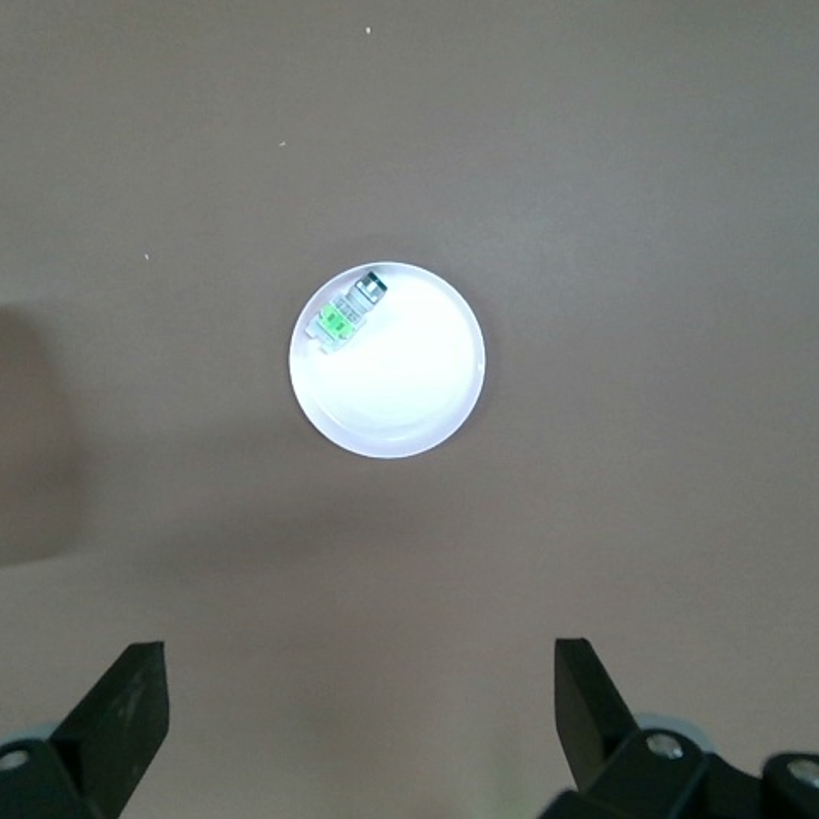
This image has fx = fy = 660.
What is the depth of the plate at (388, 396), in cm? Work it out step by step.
True span ≈ 18.7 cm
Edges: (289, 360), (485, 360)
Apparent span = 485 - 289 = 196 px
Depth = focal length * true span / apparent span = 660 * 18.7 / 196 = 63.0 cm
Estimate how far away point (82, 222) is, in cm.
62.5
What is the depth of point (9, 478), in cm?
65.9
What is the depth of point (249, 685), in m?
0.686
